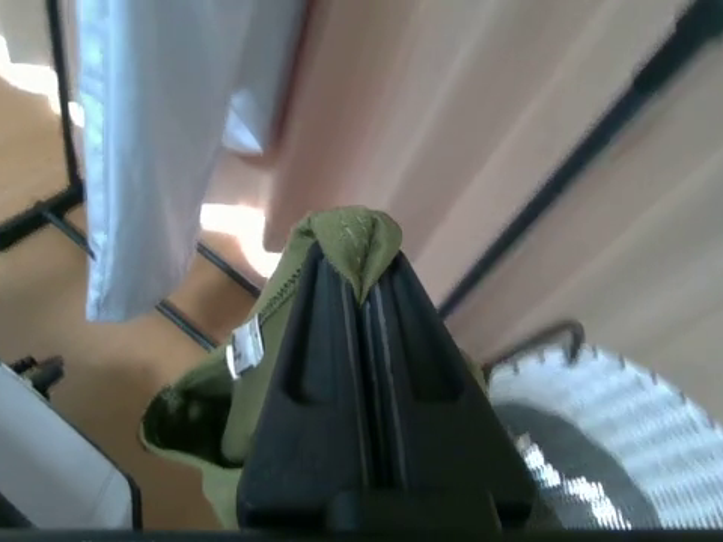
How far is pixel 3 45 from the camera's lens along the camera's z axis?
3.358 feet

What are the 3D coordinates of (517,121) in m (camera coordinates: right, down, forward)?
(0.199, -0.193, 0.649)

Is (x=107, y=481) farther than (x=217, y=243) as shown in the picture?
No

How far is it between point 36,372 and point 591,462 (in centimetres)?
77.4

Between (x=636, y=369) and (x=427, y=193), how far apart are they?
371 mm

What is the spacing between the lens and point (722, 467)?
0.61 metres

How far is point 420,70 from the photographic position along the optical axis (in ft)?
2.18

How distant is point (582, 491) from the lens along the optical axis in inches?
29.49

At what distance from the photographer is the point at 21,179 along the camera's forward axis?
0.94 meters

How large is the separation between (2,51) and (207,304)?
768 millimetres

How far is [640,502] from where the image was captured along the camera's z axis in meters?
0.70

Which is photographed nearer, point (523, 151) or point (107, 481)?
point (107, 481)

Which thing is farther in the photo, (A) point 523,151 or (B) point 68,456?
(A) point 523,151

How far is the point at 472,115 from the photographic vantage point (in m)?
0.67

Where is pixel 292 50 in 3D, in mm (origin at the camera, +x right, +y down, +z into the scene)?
(-109, -348, 765)

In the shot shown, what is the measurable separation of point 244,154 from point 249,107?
175mm

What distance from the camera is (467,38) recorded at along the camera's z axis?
24.04 inches

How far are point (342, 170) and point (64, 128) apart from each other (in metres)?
0.53

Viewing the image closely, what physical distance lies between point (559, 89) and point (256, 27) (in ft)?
1.35

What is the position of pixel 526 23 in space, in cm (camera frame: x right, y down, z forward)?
(18.7, -28.3, 57.4)

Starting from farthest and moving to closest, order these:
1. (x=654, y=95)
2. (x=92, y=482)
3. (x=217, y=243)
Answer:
(x=217, y=243) → (x=92, y=482) → (x=654, y=95)

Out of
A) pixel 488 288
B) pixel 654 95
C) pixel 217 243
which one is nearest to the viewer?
pixel 654 95

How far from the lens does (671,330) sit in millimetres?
713
